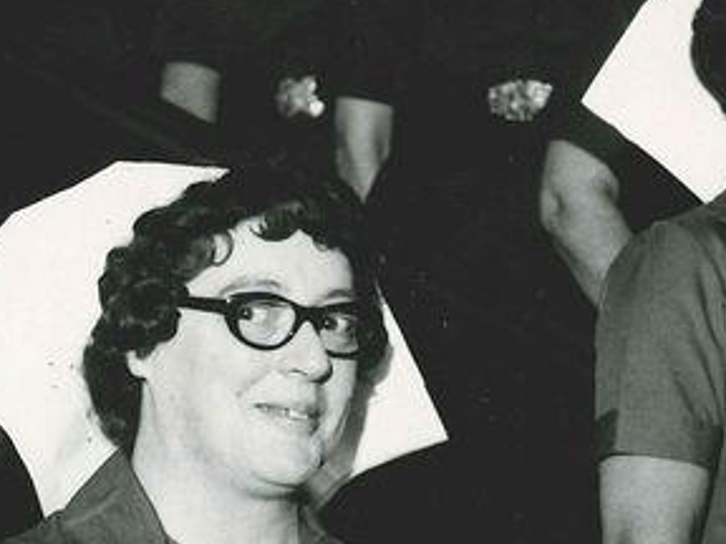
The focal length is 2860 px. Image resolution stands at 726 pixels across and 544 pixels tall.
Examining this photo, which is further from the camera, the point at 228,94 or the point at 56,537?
the point at 228,94

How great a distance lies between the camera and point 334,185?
2925mm

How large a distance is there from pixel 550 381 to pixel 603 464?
59cm

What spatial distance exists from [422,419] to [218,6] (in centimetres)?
180

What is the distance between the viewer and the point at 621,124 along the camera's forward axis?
3622mm

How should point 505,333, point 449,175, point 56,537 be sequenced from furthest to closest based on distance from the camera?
point 449,175 → point 505,333 → point 56,537

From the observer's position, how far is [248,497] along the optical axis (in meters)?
2.78

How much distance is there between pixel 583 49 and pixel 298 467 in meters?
1.77

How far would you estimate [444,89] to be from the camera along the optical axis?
4.45 metres

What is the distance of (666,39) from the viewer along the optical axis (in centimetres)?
363

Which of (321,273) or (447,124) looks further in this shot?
(447,124)

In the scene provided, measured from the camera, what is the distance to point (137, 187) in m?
3.04

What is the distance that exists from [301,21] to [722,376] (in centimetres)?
177

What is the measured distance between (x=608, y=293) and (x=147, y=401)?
602 mm

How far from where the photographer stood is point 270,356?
2779 millimetres

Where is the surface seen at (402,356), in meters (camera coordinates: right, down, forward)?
(0.04, 0.09, 3.08)

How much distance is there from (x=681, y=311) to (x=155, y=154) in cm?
73

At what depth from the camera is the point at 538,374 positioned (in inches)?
144

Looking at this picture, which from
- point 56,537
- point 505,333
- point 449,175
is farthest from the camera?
point 449,175

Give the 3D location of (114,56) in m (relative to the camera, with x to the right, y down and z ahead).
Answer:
(-0.44, -0.38, 5.15)

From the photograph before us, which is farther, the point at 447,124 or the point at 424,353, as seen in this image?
the point at 447,124

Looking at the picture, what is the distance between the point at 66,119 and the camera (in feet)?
11.5

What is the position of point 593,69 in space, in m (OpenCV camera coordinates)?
(0.33, -0.29, 4.09)
